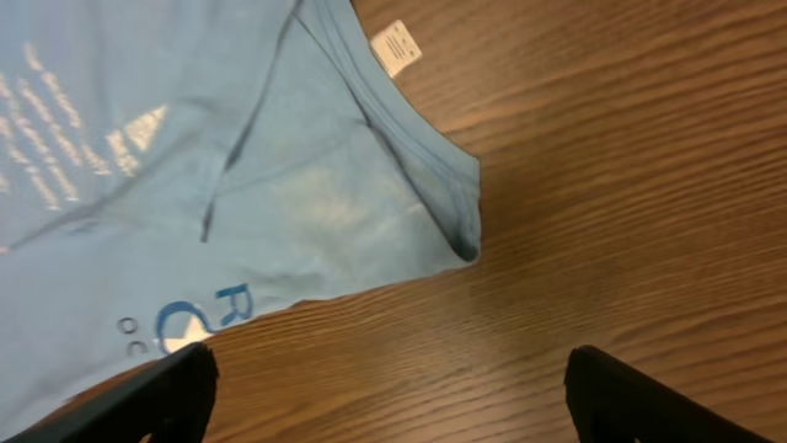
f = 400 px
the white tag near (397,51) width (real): 0.024 m
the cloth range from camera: 0.279 m
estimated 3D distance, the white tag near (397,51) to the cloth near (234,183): 0.143 m
